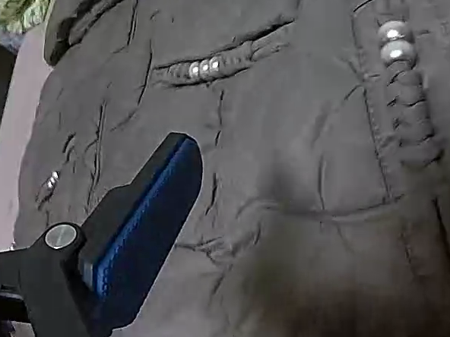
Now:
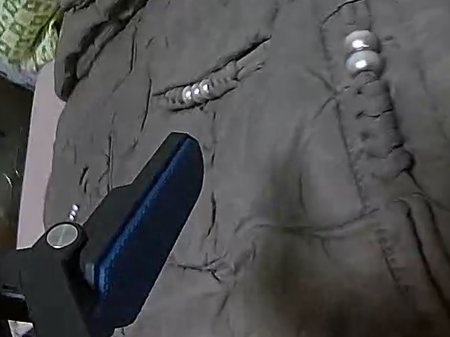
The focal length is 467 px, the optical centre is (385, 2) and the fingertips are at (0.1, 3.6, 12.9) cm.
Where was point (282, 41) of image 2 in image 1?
[307, 25]
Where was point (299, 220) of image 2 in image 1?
[314, 204]
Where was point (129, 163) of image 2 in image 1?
[122, 137]
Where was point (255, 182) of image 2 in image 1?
[266, 163]
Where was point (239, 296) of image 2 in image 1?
[235, 278]
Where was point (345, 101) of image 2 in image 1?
[374, 89]
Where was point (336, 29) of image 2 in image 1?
[368, 18]
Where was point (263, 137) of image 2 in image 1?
[279, 118]
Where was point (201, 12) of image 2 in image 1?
out of view
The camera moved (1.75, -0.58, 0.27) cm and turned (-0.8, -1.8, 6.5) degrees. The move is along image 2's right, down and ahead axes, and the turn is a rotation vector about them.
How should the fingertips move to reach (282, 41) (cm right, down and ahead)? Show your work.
In image 1: (307, 25)
Lens distortion: small
Without the rotation = (307, 25) rotated by (0.8, 1.8, -6.5) degrees = (325, 26)
Shift in x = 325 - 282 = 43 px
Pixels from centre = 325 - 385 = -60 px
Depth = (focal length * move right - pixels from centre * move ahead) / shift = (467 * 1.75 - (-60) * 0.27) / 43 = (817.25 - (-16.2)) / 43 = 833.45 / 43 = 19.4 cm
Right of the camera = (x - centre x) * depth / focal length = (282 - 385) * 19.4 / 467 = -4.3 cm
Down from the camera = (y - centre y) * depth / focal length = (41 - 2) * 19.4 / 467 = 1.6 cm
From the fingertips = (right, down, depth) - fingertips = (-4.3, 1.6, 19.4) - (0.1, 3.6, 12.9) = (-4.4, -2.0, 6.5) cm
Between the fingers? no
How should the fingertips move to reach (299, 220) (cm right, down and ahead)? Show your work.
In image 1: (314, 204)
Lens distortion: too large to triangulate
Depth by eye ~ 14.3 cm
Right of the camera ~ -2.9 cm
Down from the camera ~ 7.4 cm
From the fingertips = (right, down, depth) - fingertips = (-2.9, 7.4, 14.3) - (0.1, 3.6, 12.9) = (-3.0, 3.8, 1.4) cm
Between the fingers? no
